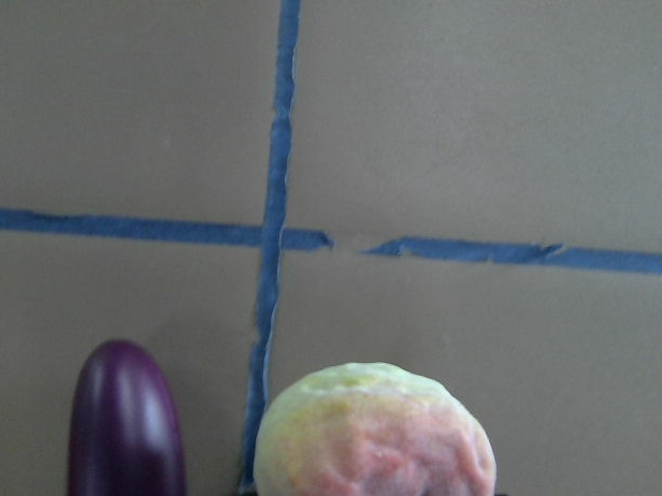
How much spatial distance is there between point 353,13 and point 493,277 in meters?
0.15

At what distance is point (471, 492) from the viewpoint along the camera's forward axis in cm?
16.3

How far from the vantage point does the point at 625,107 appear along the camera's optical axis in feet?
0.83

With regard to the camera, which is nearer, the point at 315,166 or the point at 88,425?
the point at 88,425

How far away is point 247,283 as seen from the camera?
8.93 inches

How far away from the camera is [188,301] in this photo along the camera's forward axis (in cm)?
22.4

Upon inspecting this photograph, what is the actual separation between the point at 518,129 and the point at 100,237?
20.8 cm

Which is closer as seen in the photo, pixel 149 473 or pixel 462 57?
pixel 149 473

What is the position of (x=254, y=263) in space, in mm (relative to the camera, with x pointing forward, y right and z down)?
(229, -35, 7)

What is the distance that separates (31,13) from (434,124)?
0.21 meters

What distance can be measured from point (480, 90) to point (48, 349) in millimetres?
237

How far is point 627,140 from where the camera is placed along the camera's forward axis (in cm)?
25.0

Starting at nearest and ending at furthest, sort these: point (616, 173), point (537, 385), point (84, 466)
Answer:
point (84, 466)
point (537, 385)
point (616, 173)

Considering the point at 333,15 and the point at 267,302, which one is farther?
the point at 333,15

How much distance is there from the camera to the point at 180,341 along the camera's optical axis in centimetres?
22.0

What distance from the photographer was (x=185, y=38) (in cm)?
25.0

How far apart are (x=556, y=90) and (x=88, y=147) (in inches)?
9.19

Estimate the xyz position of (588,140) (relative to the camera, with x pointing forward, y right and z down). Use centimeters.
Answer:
(24.9, 12.9, -5.4)

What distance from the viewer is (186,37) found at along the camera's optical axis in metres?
0.25

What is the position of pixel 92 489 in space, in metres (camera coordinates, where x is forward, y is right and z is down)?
(0.175, -0.084, 0.085)

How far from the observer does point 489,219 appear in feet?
0.78

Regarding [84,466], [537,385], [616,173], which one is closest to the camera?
[84,466]

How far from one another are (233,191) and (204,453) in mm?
117
